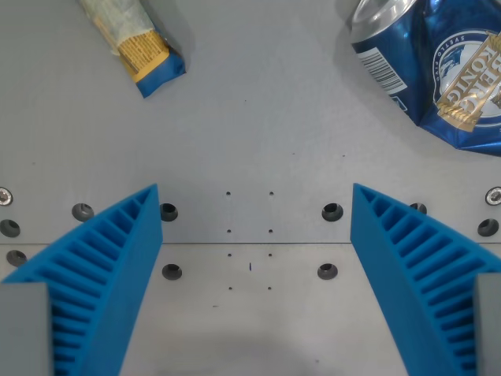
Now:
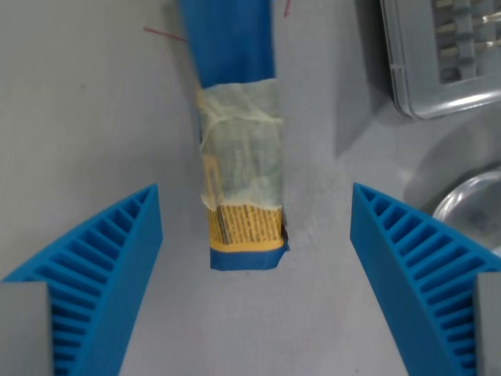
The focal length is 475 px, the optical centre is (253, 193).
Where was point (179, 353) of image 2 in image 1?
[216, 175]
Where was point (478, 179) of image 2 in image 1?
out of view
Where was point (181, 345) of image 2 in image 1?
[215, 169]
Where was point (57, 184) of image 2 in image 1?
[101, 67]
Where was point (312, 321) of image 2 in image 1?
[300, 126]
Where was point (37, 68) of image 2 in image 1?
out of view
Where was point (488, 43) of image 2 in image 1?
out of view
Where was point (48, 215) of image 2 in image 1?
[102, 91]
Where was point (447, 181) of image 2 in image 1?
out of view
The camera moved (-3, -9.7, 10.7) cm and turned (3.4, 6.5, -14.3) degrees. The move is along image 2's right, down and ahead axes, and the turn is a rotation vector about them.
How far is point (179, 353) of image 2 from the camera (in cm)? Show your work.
Same point in image 1: (216, 175)
Lens distortion: small
Corrected for the turn = (216, 175) rotated by (-3.4, -6.5, 14.3) degrees = (164, 187)
Disparity in y = 187 - 353 = -166 px
Pixels from centre = 187 - 193 = -6 px
Depth = (focal length * move down - pixels from centre * move ahead) / disparity = (475 * (-9.7) - (-6) * 10.7) / (-166) = (-4607.5 - (-64.2)) / (-166) = -4543.3 / (-166) = 27.4 cm
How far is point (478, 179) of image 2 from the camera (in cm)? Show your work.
Same point in image 1: out of view, so can't triangulate
Estimated depth: about 22.7 cm
